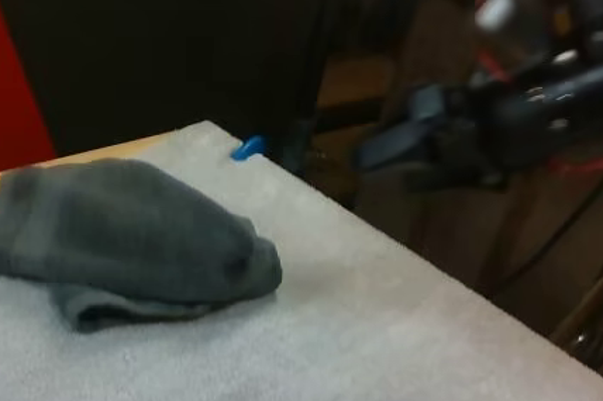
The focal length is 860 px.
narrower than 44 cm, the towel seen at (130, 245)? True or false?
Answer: true
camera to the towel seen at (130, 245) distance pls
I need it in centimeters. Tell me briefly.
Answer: About 64.8 cm from the camera.
